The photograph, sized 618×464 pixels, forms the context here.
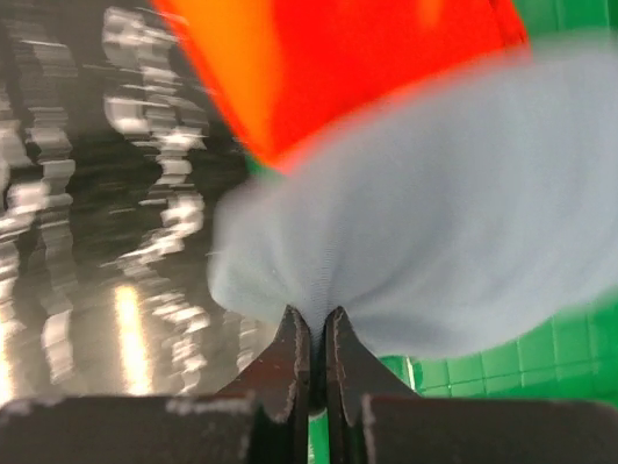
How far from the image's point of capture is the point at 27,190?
0.31m

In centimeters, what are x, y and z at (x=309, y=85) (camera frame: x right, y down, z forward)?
(0.0, -7.1, 22.4)

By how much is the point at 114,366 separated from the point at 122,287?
0.06 metres

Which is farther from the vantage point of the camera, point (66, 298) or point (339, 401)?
point (66, 298)

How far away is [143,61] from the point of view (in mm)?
303

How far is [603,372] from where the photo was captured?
1.005 ft

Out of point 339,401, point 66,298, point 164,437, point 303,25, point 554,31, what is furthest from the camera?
point 66,298

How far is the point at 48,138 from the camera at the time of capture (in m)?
0.31

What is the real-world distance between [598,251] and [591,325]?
139 mm

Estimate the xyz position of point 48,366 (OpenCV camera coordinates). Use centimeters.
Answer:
(-18.5, 9.6, 32.3)

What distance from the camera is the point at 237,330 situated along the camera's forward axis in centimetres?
31.6

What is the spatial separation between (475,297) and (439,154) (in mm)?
56

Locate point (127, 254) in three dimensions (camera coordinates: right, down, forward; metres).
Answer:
(-0.124, 0.015, 0.314)

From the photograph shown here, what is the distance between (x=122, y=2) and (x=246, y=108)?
5.68 inches

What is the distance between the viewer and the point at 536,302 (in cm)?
18.4

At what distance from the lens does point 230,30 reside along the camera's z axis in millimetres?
212

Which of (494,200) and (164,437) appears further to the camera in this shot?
(494,200)

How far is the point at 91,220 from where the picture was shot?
0.31 metres

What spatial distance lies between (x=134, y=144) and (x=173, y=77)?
0.05 m

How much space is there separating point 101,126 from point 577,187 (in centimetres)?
28.2

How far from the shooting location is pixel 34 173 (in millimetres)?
311

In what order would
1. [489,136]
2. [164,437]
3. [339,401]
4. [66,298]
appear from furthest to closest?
[66,298], [489,136], [339,401], [164,437]

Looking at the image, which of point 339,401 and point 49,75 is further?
point 49,75
